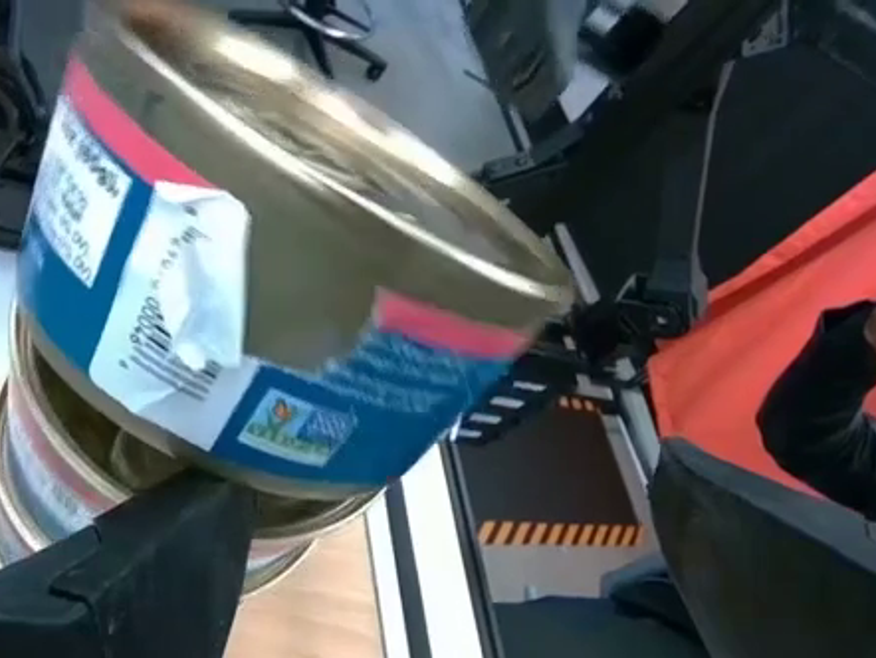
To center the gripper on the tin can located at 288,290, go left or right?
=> left
